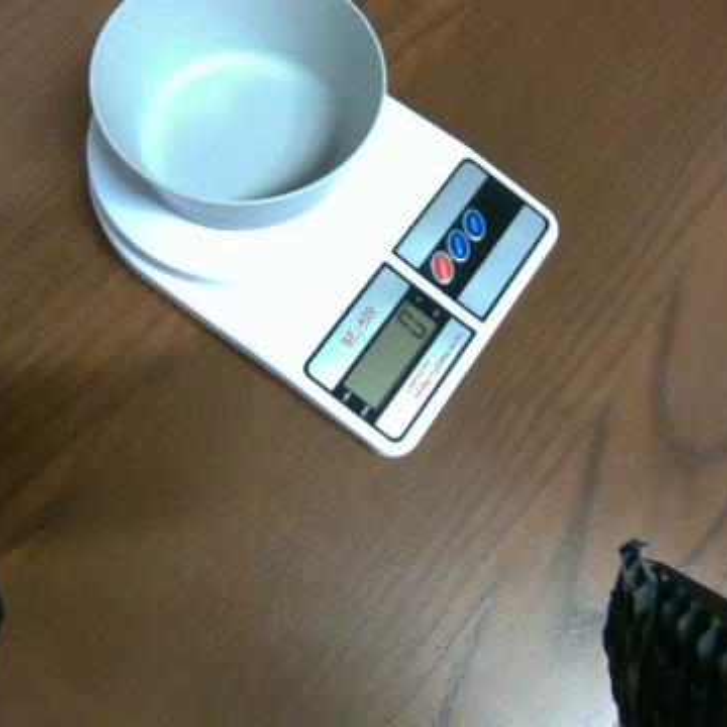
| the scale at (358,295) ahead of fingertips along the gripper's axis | 22.0 centimetres |
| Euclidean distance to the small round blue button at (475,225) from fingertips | 26.5 centimetres |
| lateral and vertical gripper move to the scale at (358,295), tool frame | 2.4 centimetres to the right; 3.5 centimetres down |
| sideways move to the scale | 2.4 centimetres to the right |
